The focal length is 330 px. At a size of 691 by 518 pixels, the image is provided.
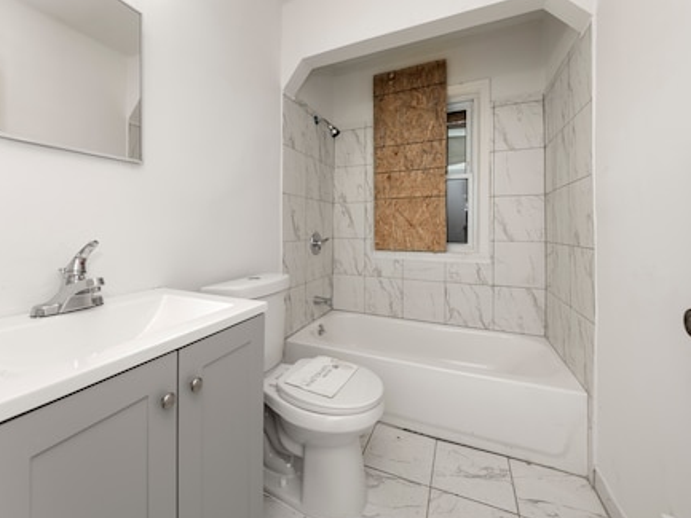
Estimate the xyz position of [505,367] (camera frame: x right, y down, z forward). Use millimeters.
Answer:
(953, 648, 2149)

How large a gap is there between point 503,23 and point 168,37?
205cm

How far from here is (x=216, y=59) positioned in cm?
136

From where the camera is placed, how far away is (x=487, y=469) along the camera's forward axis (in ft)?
5.18

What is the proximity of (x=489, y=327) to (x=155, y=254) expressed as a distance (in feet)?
6.76

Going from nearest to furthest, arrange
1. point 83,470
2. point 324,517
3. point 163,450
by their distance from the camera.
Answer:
point 83,470, point 163,450, point 324,517

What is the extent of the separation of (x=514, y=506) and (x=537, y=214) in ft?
5.22

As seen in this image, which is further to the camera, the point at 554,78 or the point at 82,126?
the point at 554,78

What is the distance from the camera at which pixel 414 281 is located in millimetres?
2479

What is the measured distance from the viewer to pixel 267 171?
1.76m

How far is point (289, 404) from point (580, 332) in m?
1.34

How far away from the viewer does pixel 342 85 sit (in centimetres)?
259

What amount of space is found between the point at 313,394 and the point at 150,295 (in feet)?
2.23

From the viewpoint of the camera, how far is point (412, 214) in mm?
2443

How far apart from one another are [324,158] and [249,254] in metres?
1.14

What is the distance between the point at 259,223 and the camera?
1.71m

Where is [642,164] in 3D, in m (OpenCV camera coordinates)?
(0.89, -0.30, 1.06)

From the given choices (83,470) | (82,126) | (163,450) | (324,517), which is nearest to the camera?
(83,470)

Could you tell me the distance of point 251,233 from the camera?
5.41 ft

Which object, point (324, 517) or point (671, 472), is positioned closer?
point (671, 472)

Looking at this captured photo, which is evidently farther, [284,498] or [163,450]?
[284,498]

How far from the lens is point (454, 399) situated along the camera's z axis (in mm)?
1712

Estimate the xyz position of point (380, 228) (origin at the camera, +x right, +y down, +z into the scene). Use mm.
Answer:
(243, -251, 2535)
